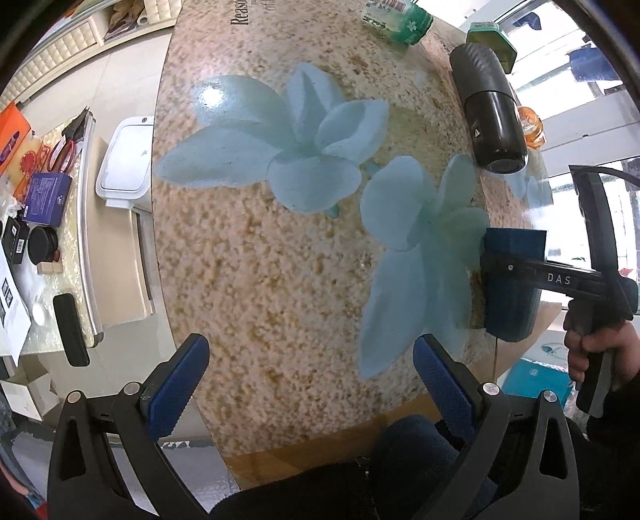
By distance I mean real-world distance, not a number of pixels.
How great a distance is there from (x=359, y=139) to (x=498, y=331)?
9.36 inches

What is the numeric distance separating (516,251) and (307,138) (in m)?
0.21

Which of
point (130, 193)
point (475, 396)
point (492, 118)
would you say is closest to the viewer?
point (475, 396)

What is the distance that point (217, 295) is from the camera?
155mm

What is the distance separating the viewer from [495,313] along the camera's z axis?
20.7 cm

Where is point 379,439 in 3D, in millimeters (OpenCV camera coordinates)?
(62, 169, 189)

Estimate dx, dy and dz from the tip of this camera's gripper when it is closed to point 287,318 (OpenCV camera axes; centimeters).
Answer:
(-1.9, 0.2, 3.8)

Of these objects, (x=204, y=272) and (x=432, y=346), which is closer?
(x=432, y=346)

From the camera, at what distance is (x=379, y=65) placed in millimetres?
195

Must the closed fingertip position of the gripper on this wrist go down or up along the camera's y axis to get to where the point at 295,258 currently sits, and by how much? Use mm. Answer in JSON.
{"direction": "up", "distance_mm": 40}

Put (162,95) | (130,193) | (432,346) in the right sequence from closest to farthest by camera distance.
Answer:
(432,346) < (162,95) < (130,193)

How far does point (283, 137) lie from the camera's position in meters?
0.17

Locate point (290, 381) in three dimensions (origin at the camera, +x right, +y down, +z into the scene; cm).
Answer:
(-1.8, 8.5, 16.8)

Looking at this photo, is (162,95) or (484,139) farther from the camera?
(484,139)

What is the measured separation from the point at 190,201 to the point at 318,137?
0.11 meters

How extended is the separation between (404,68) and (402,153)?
0.434 feet

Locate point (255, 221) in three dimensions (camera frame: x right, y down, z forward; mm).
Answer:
(-41, -30, 163)

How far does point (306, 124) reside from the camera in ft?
0.57

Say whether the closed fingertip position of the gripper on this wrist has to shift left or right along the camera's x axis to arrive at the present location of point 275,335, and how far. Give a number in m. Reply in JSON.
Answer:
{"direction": "left", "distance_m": 0.028}

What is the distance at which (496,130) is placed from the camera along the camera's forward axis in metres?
0.18

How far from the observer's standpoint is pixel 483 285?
0.23 meters

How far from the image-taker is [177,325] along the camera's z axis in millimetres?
147

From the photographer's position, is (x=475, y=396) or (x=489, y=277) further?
(x=489, y=277)

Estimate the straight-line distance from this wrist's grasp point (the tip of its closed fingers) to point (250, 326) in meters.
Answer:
0.05

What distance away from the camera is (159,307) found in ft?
2.46

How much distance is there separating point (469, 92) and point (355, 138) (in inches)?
7.10

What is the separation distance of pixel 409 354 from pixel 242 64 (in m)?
0.30
